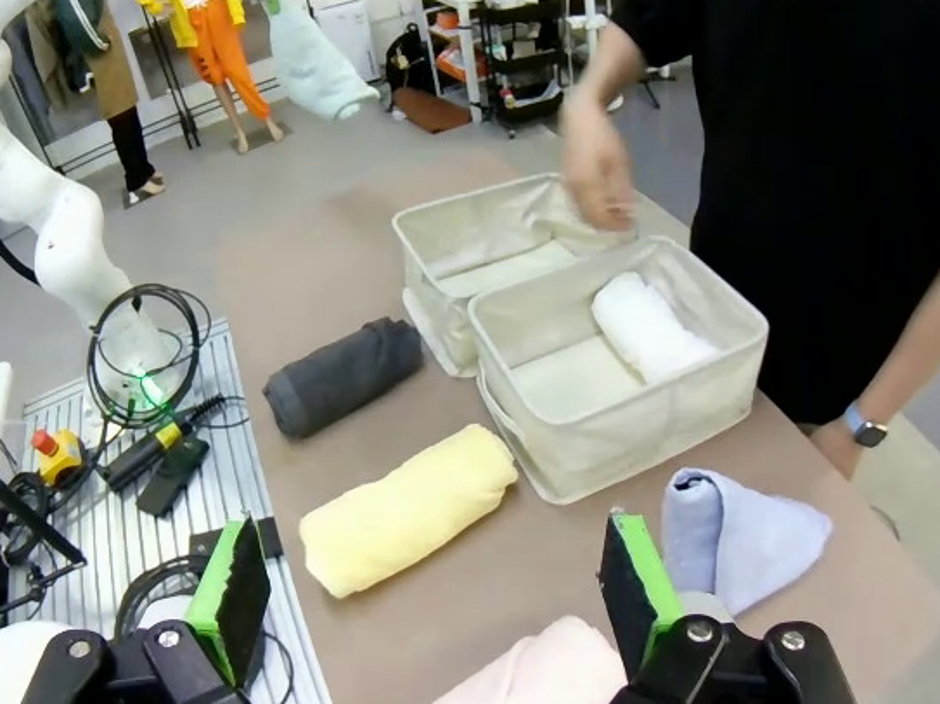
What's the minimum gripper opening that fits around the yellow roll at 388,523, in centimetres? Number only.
8.9
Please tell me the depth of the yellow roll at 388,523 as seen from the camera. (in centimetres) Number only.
60.1
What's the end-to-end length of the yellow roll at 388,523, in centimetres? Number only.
23.4
